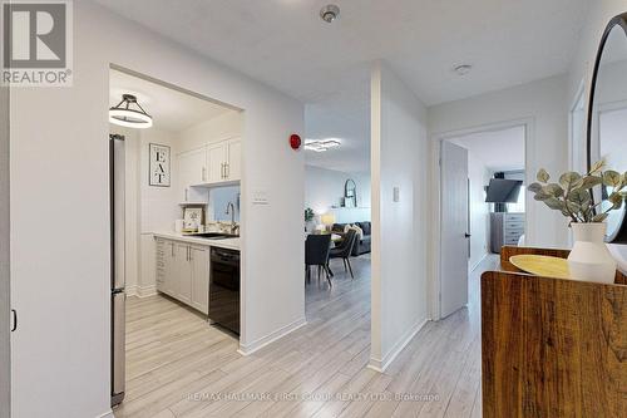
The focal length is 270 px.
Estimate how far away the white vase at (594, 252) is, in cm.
79.9
